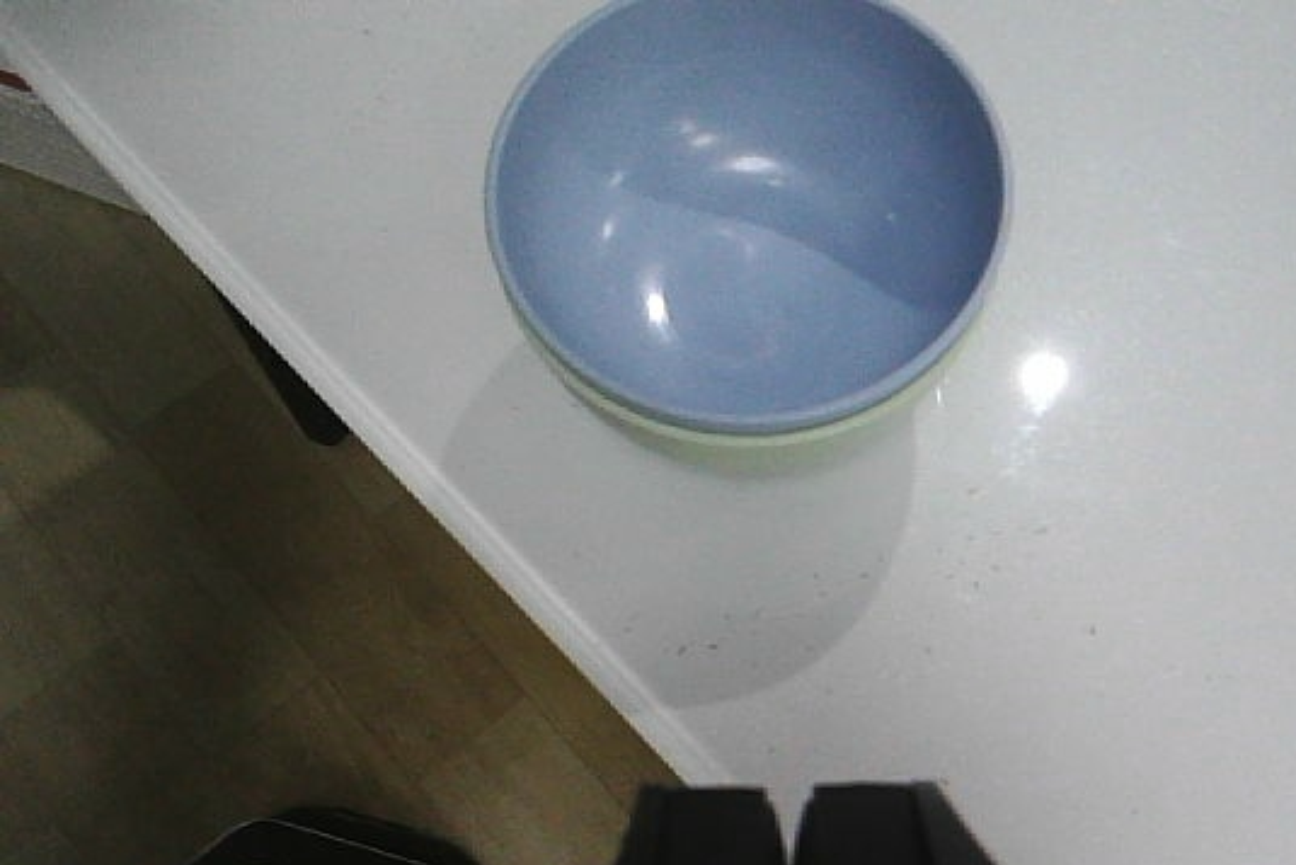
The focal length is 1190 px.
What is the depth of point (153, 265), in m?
1.374
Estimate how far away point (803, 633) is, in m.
0.335
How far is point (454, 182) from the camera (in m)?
0.393
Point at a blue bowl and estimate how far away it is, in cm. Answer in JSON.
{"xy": [744, 195], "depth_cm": 36.3}
